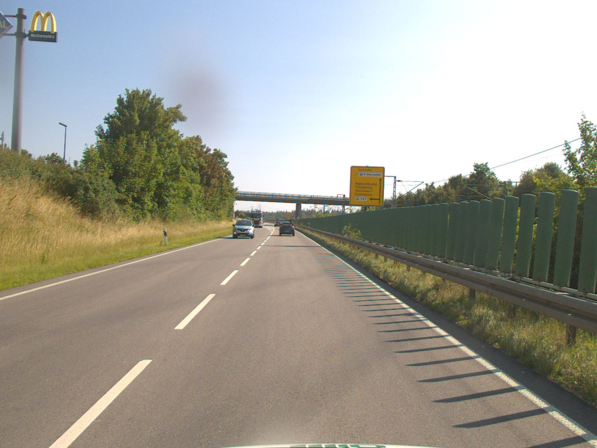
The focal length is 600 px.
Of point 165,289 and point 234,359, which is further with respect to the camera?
point 165,289

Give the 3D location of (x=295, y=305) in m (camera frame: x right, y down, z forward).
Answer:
(-0.05, 1.43, 11.10)

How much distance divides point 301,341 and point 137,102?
4313cm

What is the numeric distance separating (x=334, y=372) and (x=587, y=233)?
354 cm

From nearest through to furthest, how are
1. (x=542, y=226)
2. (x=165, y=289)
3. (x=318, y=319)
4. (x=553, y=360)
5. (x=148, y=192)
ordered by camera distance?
(x=553, y=360) < (x=542, y=226) < (x=318, y=319) < (x=165, y=289) < (x=148, y=192)

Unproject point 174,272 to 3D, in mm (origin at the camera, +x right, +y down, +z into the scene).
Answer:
(-3537, 1328, 17243)

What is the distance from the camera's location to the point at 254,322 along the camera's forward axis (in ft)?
30.2

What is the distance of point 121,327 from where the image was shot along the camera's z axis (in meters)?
8.52

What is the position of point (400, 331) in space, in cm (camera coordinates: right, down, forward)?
(144, 145, 850)

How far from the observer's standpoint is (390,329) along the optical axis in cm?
864

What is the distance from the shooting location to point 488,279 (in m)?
9.48

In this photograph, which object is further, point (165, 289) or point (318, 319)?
point (165, 289)

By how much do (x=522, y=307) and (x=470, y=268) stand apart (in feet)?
6.72

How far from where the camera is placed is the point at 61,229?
88.7 ft

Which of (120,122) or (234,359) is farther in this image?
(120,122)

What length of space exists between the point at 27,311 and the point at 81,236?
19.5 meters

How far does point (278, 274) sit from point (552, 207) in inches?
392

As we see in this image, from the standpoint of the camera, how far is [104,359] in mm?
6655

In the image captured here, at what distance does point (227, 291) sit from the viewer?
12895mm

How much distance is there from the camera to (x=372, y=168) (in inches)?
1566

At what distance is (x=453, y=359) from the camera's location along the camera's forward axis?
6833mm

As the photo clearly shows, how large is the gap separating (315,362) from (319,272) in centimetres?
1153

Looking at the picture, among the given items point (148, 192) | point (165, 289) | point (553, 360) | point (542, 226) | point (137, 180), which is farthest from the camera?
point (148, 192)
